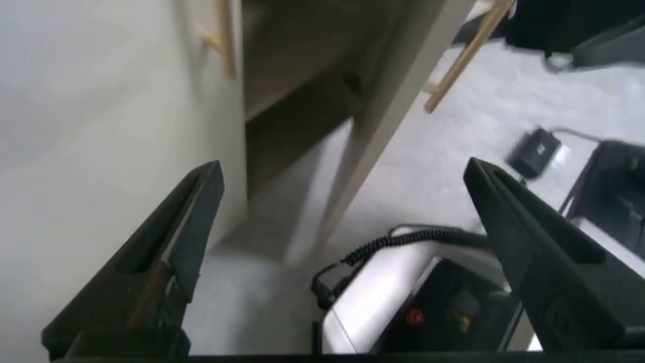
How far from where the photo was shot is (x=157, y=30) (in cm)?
23.6

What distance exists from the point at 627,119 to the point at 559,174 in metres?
0.59

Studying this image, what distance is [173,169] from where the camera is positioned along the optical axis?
0.38m

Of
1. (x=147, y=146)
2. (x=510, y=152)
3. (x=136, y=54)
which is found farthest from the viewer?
(x=510, y=152)

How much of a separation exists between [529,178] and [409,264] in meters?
0.68

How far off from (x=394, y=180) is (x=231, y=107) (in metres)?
0.66

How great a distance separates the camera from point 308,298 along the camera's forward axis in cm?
76.5

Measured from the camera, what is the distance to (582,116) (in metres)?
1.29

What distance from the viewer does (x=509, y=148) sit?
1.12 m

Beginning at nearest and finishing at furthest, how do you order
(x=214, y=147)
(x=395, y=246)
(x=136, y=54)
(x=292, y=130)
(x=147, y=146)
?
1. (x=136, y=54)
2. (x=147, y=146)
3. (x=214, y=147)
4. (x=395, y=246)
5. (x=292, y=130)

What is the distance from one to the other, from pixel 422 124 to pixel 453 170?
176 millimetres

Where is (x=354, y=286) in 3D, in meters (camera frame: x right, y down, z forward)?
(0.054, 0.171, 0.550)

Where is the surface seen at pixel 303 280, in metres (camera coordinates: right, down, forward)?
(-0.043, 0.229, 0.782)

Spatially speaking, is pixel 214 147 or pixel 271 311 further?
pixel 271 311

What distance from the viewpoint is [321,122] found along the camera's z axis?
2.698 ft

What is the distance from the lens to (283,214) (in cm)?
84.6

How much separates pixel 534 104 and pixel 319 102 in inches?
35.96

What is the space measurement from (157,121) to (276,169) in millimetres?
447

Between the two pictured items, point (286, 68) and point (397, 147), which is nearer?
point (286, 68)

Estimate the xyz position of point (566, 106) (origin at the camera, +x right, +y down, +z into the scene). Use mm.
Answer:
(969, -307, 1290)

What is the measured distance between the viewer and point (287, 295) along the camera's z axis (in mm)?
757

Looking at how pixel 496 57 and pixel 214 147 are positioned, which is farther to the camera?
pixel 496 57

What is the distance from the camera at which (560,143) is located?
1.11 metres
